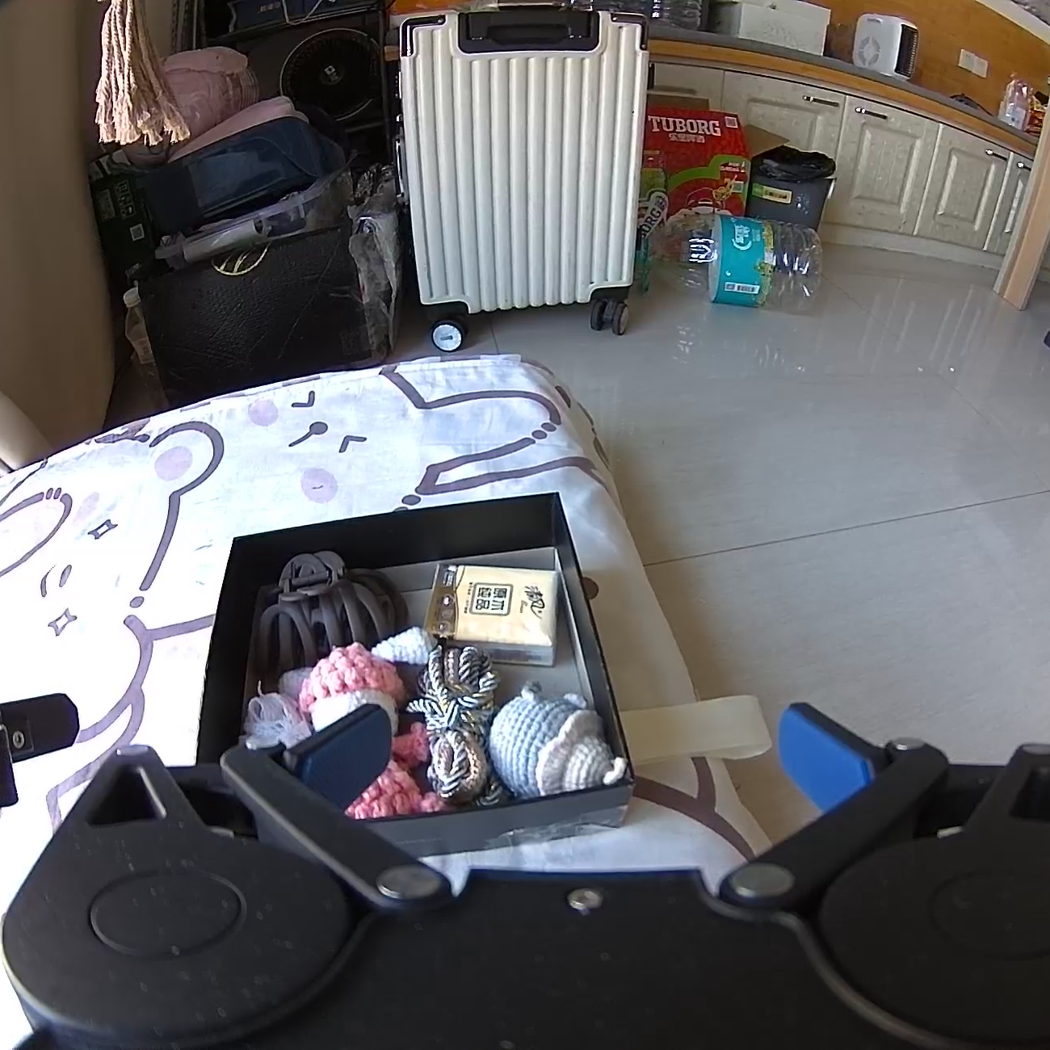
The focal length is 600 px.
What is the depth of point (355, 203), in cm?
81.1
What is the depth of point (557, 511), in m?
0.337
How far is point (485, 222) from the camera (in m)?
0.770
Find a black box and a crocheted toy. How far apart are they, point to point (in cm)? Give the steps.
Black box: at (526, 530), depth ≈ 35.7 cm
Crocheted toy: at (543, 745), depth ≈ 25.2 cm
Difference in the image plane ≈ 10.0 cm
Depth difference = 35.7 - 25.2 = 10.5 cm
Distance = √(difference in the image plane² + depth difference²) = √(10.0² + 10.5²) = 14.5 cm
